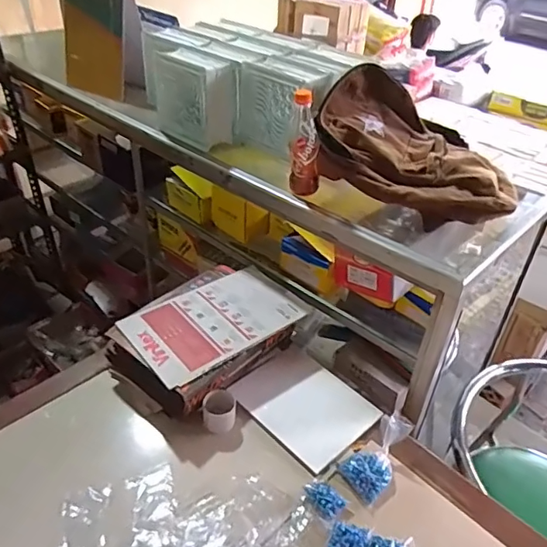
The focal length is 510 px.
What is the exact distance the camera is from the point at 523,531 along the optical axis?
833 millimetres

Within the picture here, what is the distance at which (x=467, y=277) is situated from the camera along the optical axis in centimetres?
82.7

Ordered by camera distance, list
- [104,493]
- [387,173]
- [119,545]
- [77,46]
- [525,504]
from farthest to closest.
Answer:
[77,46]
[525,504]
[387,173]
[104,493]
[119,545]

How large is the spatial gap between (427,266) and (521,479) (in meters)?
0.719

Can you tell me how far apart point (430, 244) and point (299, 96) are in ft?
1.444

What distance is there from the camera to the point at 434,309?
87.6 centimetres

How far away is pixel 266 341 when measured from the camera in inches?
40.67

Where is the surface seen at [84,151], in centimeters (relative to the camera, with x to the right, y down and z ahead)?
(-61.6, -39.8, 165.2)

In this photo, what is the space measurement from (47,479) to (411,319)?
799 millimetres

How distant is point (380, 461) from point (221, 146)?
30.69 inches

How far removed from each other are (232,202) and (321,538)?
798 mm

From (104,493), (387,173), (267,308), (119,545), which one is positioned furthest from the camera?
(267,308)

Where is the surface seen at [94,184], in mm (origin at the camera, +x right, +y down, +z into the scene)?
(-819, -408, 2310)

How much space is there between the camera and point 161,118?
1.244 meters

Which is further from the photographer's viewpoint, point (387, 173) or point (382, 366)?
point (382, 366)

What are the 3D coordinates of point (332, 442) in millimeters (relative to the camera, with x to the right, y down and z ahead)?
(108, 308, 922)

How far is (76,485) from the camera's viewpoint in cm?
93.6

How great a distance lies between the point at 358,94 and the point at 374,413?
2.075 ft

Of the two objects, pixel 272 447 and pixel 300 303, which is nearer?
pixel 272 447

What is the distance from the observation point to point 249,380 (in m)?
1.052

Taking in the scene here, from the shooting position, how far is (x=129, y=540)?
0.783 meters

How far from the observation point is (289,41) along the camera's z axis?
1.323m

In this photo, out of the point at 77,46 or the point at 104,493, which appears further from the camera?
the point at 77,46
